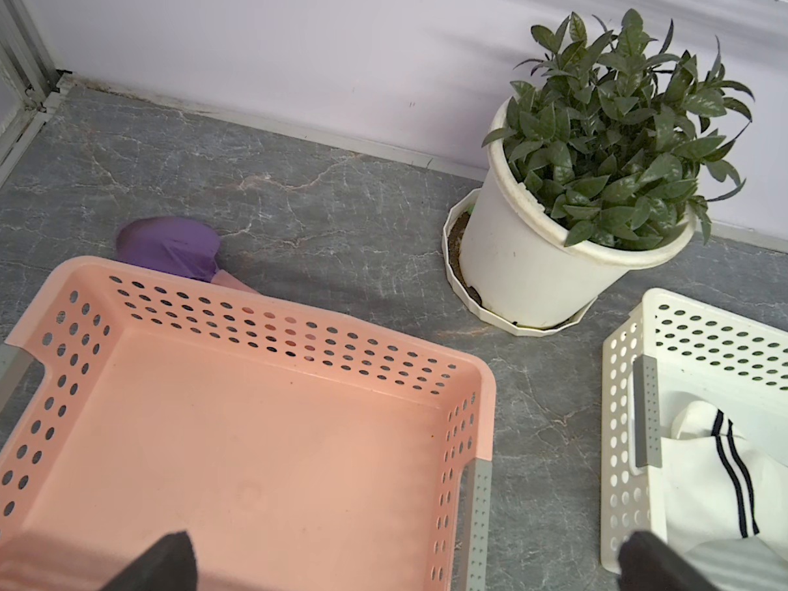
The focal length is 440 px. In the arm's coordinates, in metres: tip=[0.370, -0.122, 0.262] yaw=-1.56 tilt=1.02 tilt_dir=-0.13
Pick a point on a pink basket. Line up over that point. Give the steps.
Pink basket: at (260, 423)
Spot straight below the gripper: (323, 578)
Gap right in the image ≈ -0.056 m
Gap up in the image ≈ 0.098 m
Image right, in the arm's axes = (cos(yaw), sin(yaw)) = (cos(-1.56), sin(-1.56)) = (0.011, -1.000)
Image up, in the arm's axes = (-sin(yaw), cos(yaw)) = (1.000, 0.011)
Move = gap right × image right + gap up × image up = -0.056 × (0.011, -1.000) + 0.098 × (1.000, 0.011) = (0.097, 0.057) m
New position = tip + move = (0.370, -0.122) + (0.097, 0.057) = (0.467, -0.065) m
Distance to move = √(0.097² + 0.057²) = 0.113 m
Lined up before moving (within 0.02 m)? 0.113 ≥ 0.02, so no
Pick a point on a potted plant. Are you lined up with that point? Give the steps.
Potted plant: at (590, 206)
Spot straight below the gripper: (323, 578)
Gap right in the image ≈ 0.153 m
Gap up in the image ≈ 0.202 m
Image right, in the arm's axes = (cos(yaw), sin(yaw)) = (cos(-1.56), sin(-1.56)) = (0.011, -1.000)
Image up, in the arm's axes = (-sin(yaw), cos(yaw)) = (1.000, 0.011)
Move = gap right × image right + gap up × image up = 0.153 × (0.011, -1.000) + 0.202 × (1.000, 0.011) = (0.204, -0.151) m
New position = tip + move = (0.370, -0.122) + (0.204, -0.151) = (0.574, -0.273) m
Distance to move = √(0.204² + (-0.151)²) = 0.254 m
Lined up (within 0.02 m)? 0.254 ≥ 0.02, so no
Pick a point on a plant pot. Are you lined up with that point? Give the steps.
Plant pot: at (533, 279)
Spot straight below the gripper: (323, 578)
Gap right in the image ≈ 0.147 m
Gap up in the image ≈ 0.194 m
Image right, in the arm's axes = (cos(yaw), sin(yaw)) = (cos(-1.56), sin(-1.56)) = (0.011, -1.000)
Image up, in the arm's axes = (-sin(yaw), cos(yaw)) = (1.000, 0.011)
Move = gap right × image right + gap up × image up = 0.147 × (0.011, -1.000) + 0.194 × (1.000, 0.011) = (0.196, -0.145) m
New position = tip + move = (0.370, -0.122) + (0.196, -0.145) = (0.566, -0.267) m
Distance to move = √(0.196² + (-0.145)²) = 0.244 m
Lined up (within 0.02 m)? 0.244 ≥ 0.02, so no
